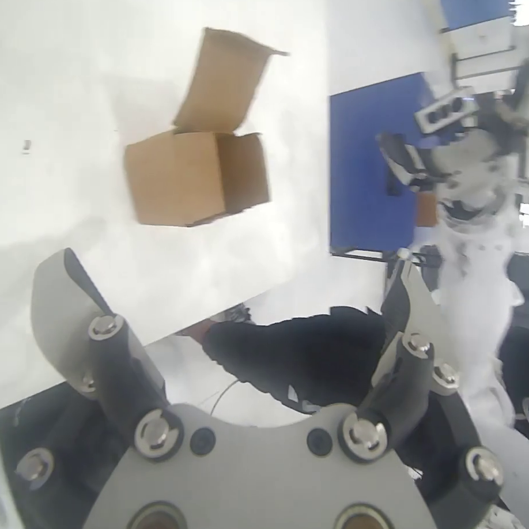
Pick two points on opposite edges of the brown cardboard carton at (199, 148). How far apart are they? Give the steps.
Physical size ~ 14.3 cm
Edges: (191, 225), (213, 29)
Size in the image = sqrt((213 - 191)**2 + (225 - 29)**2) = 197 px
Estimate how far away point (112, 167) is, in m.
0.27
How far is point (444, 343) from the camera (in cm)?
8.7
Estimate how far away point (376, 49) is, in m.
2.44
